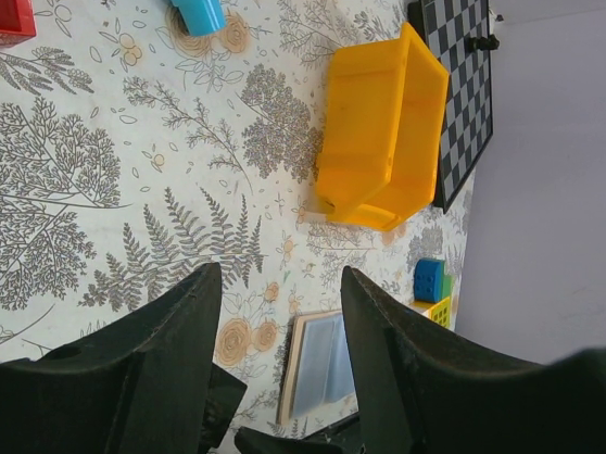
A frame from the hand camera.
Where along the depth axis is the surface at <307, 48>, counting from the camera? 38.3 cm
Which has the larger distance to the camera, the surface at <85, 265> or the surface at <25, 154>? the surface at <85, 265>
The surface at <67, 356> and the surface at <367, 307>: which one is nearer to the camera? the surface at <67, 356>
Guess how far the surface at <260, 80> is from the lens. 33.8 cm
Could you estimate how far the surface at <269, 363> is from the camera? 38.7 cm
